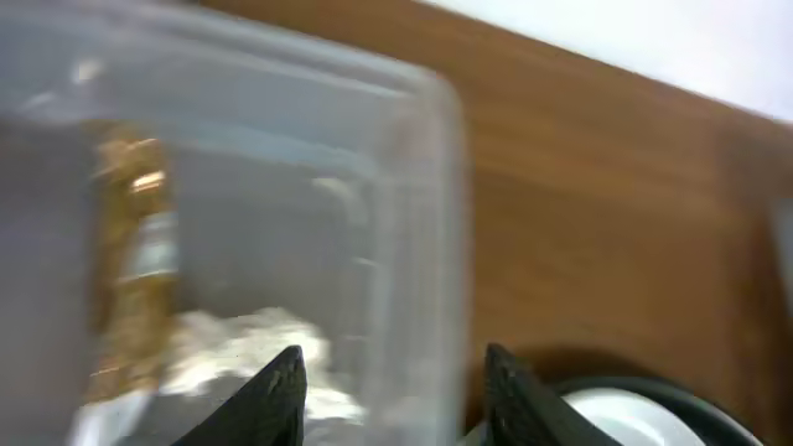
What's the horizontal offset of the shiny golden-brown wrapper at pixel [129, 236] from the tool tip in this view?
left: 14cm
what's the forward distance to the shiny golden-brown wrapper at pixel [129, 236] from the fingertips along the gripper's pointing direction
roughly 11cm
